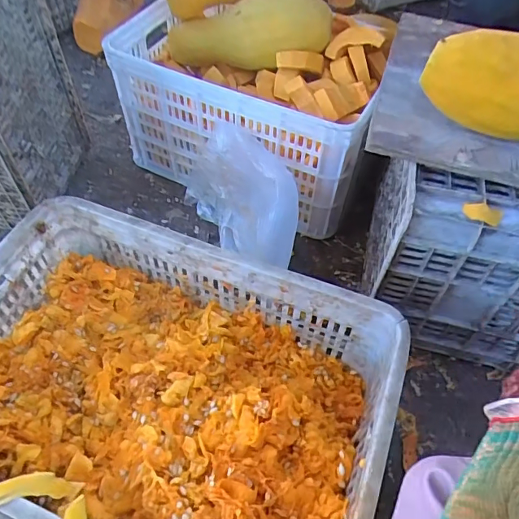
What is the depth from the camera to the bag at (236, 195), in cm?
91.0
